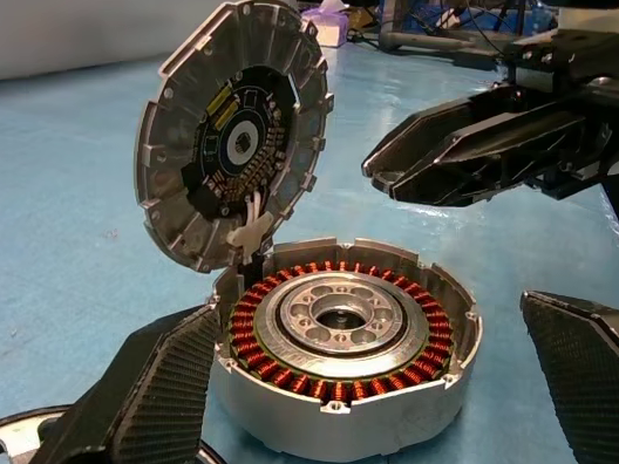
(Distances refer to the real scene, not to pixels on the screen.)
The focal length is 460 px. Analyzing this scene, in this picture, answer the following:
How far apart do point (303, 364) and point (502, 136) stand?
10.2 cm

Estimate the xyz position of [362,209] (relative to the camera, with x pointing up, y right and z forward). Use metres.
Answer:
(0.014, 0.035, 0.300)

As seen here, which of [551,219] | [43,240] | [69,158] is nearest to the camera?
[43,240]

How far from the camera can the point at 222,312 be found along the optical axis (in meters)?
0.168

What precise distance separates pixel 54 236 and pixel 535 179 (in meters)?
0.236

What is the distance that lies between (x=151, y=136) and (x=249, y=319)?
0.070 m

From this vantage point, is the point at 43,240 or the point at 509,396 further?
the point at 43,240

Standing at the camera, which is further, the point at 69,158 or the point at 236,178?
the point at 69,158

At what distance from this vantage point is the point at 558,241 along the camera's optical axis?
27.6cm

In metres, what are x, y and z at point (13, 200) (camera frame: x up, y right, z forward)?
(0.019, -0.178, 0.282)

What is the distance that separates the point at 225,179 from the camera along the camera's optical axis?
0.161 meters

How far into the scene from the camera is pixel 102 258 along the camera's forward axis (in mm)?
232

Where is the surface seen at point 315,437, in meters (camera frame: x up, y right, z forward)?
(-0.057, 0.002, 0.125)

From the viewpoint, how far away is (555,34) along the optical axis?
183 millimetres

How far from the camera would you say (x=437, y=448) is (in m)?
0.143

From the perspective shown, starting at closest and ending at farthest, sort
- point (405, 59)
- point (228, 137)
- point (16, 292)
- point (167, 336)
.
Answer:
point (167, 336) < point (228, 137) < point (16, 292) < point (405, 59)

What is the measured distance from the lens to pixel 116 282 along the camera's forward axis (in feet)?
0.702

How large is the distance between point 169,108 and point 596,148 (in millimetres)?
150

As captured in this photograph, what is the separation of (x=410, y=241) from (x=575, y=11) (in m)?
0.134

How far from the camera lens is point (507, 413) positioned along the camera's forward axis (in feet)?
0.513

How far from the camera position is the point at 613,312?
0.257 feet

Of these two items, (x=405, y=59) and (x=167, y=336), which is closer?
(x=167, y=336)

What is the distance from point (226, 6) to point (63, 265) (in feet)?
0.514
